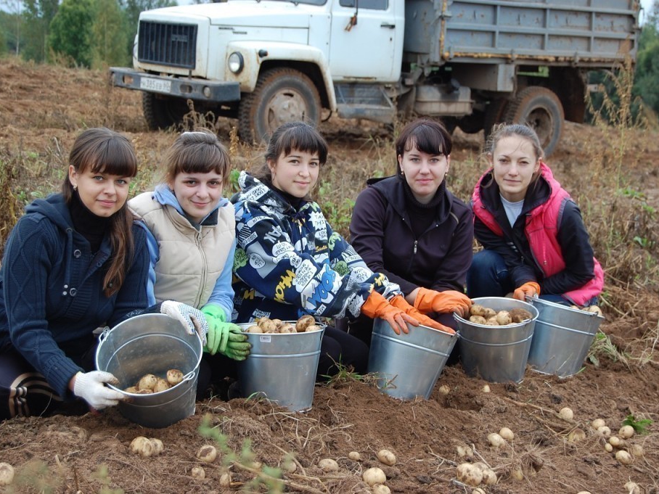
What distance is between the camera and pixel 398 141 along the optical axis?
146 inches

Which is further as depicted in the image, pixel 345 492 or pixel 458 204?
pixel 458 204

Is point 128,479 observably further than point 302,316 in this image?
No

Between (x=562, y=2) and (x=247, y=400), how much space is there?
31.3ft

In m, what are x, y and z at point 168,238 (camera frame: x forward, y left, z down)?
(2.99, 0.64, -0.03)

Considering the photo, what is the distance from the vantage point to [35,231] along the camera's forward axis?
2.55m

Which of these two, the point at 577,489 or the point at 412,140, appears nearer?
the point at 577,489

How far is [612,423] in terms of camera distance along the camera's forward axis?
336 cm

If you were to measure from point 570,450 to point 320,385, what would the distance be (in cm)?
109

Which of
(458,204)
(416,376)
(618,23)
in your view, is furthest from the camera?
(618,23)

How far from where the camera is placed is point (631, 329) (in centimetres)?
460

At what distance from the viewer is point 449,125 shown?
11.5m

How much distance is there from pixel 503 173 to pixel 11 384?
8.27 feet

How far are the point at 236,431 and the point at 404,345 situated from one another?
0.91 metres

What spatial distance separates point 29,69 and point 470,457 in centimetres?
1198

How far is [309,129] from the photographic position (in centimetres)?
329

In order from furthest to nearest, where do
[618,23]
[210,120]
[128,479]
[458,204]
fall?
[618,23]
[210,120]
[458,204]
[128,479]

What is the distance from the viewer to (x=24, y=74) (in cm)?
1207

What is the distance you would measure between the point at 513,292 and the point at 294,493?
6.56ft

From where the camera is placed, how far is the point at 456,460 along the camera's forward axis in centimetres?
277

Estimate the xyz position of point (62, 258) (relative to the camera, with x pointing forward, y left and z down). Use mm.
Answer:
(2620, 936, 41)

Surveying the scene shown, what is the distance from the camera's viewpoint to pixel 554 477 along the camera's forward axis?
110 inches

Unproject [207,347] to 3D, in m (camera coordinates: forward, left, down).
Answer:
(2.82, 0.46, 0.38)
